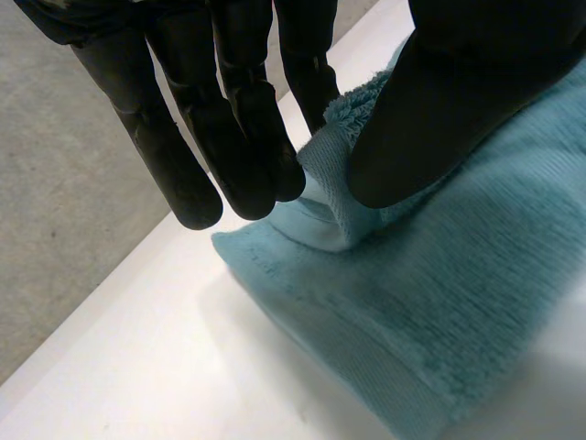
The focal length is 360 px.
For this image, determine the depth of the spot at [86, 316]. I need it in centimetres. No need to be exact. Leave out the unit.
47
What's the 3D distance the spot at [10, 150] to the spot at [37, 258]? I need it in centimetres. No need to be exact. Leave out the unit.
16
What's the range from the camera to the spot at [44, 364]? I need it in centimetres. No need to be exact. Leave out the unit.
43
